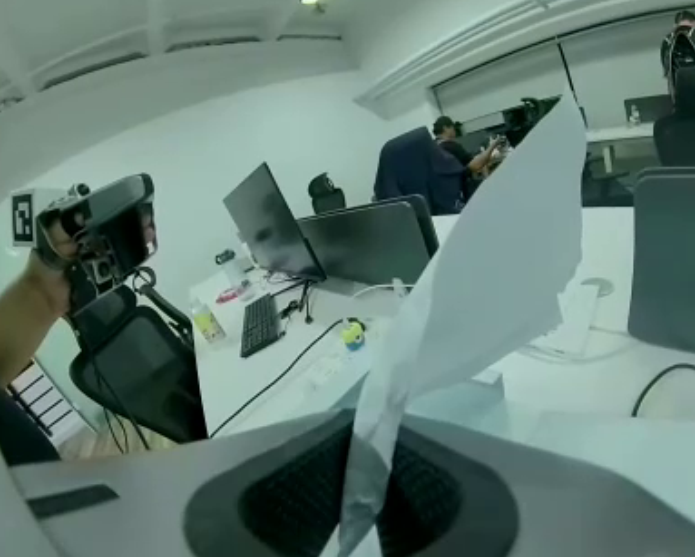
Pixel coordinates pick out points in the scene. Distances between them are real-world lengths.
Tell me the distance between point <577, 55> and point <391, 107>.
2.66 m

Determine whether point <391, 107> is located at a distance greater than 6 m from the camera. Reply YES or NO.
NO

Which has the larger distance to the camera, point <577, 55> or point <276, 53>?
point <276, 53>

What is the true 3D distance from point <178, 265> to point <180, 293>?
0.28 m

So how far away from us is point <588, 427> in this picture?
0.24 m

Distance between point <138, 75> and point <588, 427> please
4.16 m

